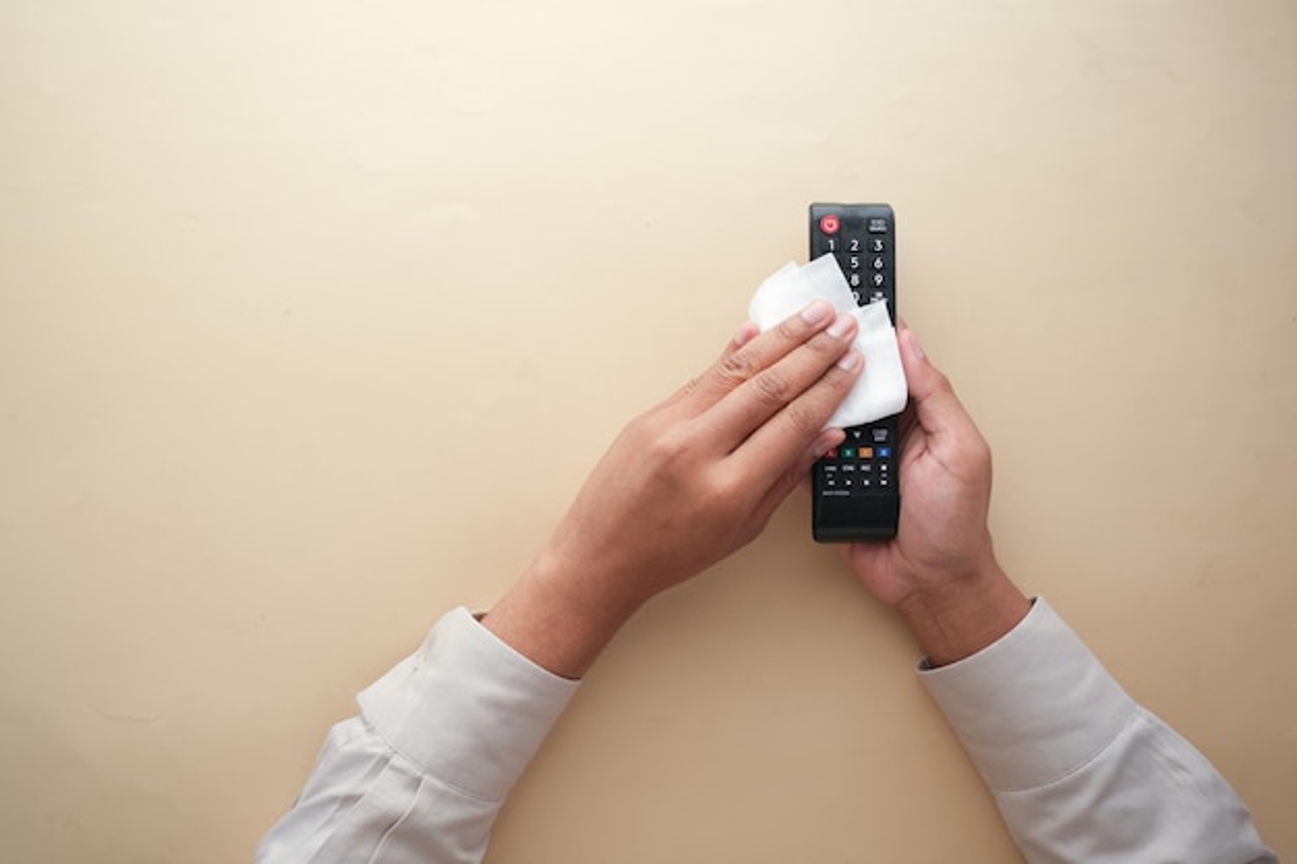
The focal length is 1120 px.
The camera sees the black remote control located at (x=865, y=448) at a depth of 0.56 metres.
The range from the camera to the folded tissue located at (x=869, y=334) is 0.56 metres.
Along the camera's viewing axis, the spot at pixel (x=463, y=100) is 0.61 metres out.
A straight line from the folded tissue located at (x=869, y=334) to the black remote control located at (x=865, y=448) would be 0.06 metres long.
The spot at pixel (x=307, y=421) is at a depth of 0.61 metres.
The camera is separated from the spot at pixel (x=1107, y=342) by 0.62 metres.
